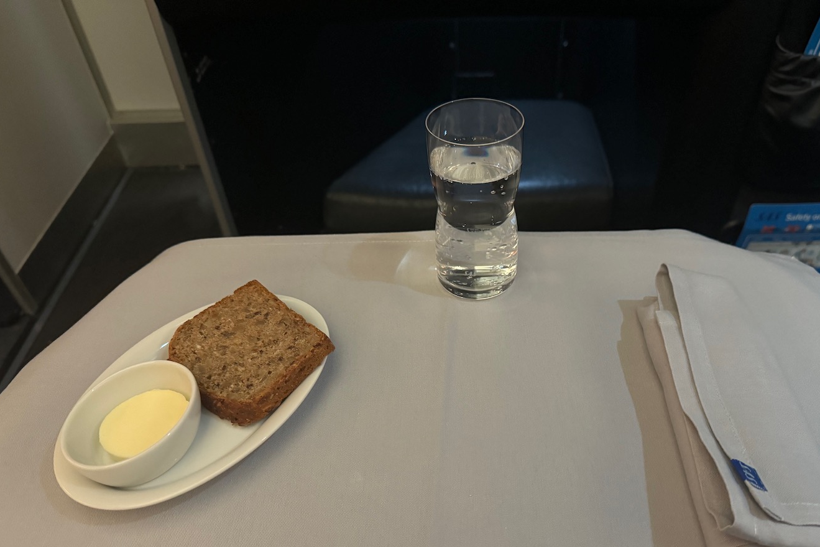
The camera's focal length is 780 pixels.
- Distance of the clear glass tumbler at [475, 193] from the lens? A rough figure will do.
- ~51 centimeters
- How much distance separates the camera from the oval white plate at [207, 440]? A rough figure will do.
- ~44 centimeters
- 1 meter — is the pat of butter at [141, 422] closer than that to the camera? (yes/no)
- yes
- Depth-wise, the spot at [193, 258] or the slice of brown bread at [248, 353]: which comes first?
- the slice of brown bread at [248, 353]
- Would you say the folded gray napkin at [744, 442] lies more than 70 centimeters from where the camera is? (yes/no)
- no
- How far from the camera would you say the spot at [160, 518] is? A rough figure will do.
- ~41 centimeters
